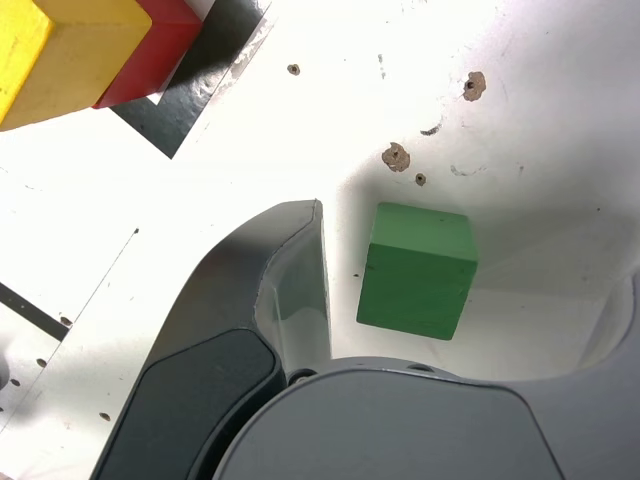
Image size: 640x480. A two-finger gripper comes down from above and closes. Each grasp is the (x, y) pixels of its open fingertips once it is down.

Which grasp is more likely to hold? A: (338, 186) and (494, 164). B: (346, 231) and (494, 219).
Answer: B

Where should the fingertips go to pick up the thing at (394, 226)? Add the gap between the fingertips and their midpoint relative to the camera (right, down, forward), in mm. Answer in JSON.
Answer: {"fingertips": [[345, 242], [483, 268]], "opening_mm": 63, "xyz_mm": [44, 7, 178]}

